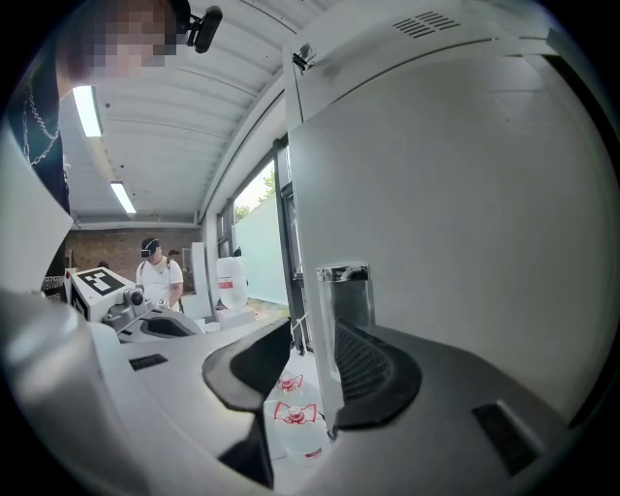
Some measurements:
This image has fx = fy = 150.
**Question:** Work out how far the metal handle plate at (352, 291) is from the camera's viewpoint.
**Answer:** Looking through the camera, the metal handle plate at (352, 291) is about 11.9 centimeters away.

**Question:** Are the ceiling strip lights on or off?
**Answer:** They are on.

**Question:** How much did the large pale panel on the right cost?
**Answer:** The photo can't show what it cost.

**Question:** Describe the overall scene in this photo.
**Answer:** A fisheye view looks past two dark gripper jaws toward a large pale cabinet-like panel with a shiny metal fitting on its edge. On the left, a person with a blurred face leans in close, and another person in a white top stands farther back near a brick wall. The room has a white ceiling with bright strip lights and a large window.

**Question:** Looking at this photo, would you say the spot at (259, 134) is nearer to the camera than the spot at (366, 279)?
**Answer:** no

